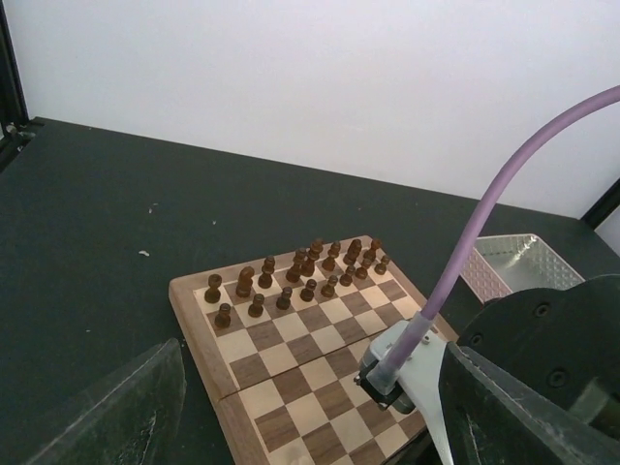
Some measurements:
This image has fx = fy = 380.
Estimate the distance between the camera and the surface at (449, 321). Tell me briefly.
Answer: 510 millimetres, roughly.
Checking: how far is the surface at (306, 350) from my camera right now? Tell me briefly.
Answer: Its depth is about 387 millimetres.
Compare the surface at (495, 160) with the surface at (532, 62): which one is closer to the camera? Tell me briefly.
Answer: That would be the surface at (532, 62).
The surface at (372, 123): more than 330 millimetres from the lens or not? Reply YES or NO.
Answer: YES
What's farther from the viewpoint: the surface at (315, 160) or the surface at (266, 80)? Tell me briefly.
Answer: The surface at (315, 160) is the more distant one.
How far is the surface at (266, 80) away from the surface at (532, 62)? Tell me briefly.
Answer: Approximately 455 millimetres.
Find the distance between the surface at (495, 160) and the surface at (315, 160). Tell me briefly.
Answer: 373 millimetres or so.
